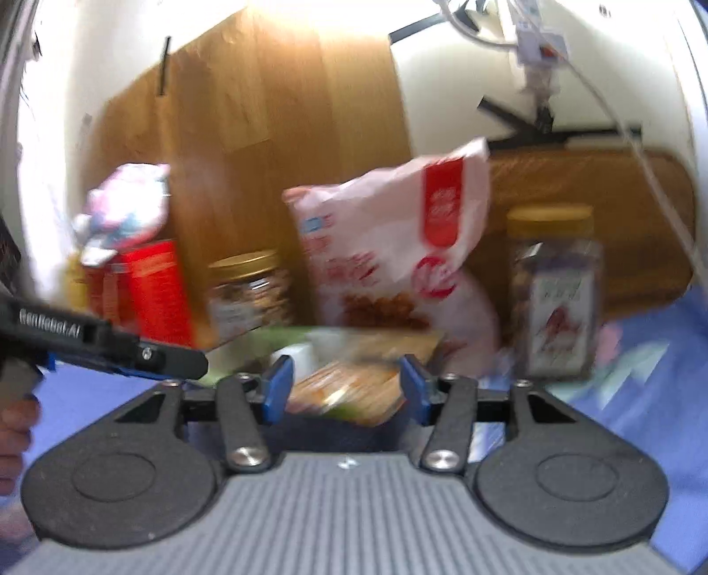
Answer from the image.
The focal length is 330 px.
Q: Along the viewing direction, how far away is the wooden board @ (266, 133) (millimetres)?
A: Approx. 403 millimetres.
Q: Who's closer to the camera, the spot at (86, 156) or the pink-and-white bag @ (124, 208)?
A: The pink-and-white bag @ (124, 208).
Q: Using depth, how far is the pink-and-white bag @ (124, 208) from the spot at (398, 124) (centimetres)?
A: Approx. 39.5 centimetres.
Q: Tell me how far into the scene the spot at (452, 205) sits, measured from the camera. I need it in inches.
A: Approx. 11.8 inches.
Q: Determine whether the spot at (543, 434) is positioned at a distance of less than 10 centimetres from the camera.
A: Yep.
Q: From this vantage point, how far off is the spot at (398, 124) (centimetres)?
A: Approx. 35.2 centimetres.
